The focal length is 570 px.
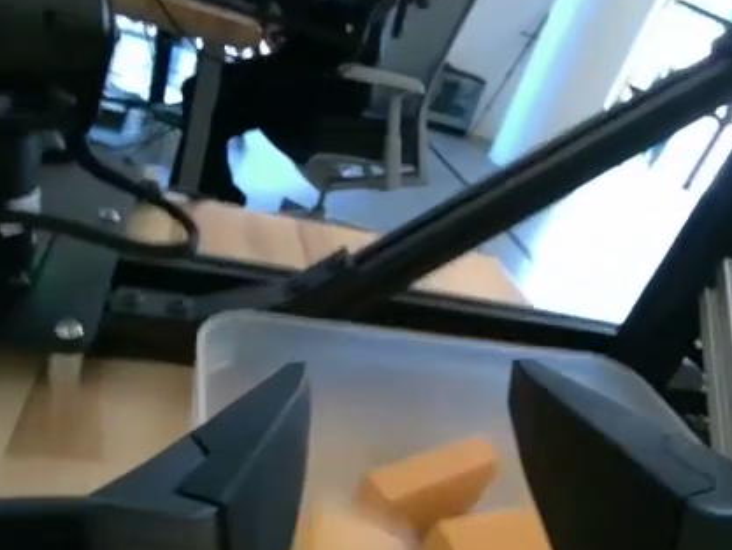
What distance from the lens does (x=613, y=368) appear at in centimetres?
24.7

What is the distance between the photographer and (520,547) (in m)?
0.185

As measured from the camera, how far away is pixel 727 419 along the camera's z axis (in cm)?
28.8

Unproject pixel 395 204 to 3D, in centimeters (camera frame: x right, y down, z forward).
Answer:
(10.6, -25.1, 206.0)

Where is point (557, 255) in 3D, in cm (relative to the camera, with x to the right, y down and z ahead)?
(97.3, -9.7, 291.3)

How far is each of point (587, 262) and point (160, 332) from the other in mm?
2924

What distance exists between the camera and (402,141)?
5.895 ft

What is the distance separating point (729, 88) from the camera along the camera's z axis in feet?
0.804

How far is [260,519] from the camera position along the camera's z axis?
7.1cm

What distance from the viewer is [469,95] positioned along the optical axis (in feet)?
14.253

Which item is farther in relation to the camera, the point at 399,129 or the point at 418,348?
the point at 399,129

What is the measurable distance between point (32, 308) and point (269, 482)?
0.648 feet

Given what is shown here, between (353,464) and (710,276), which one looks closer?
(353,464)

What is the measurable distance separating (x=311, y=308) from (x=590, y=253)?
3.005m

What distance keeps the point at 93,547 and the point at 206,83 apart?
1740mm

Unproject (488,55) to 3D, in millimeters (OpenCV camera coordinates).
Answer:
(897, -1604, 4205)

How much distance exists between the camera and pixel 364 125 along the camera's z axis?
5.594 ft

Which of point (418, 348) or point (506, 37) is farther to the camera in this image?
point (506, 37)

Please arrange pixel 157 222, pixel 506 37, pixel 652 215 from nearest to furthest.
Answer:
1. pixel 157 222
2. pixel 652 215
3. pixel 506 37

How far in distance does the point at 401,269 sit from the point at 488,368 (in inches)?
2.26

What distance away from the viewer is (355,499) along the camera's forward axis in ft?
0.664

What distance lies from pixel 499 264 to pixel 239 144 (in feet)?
5.834

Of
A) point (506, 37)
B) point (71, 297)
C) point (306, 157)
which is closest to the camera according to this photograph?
point (71, 297)
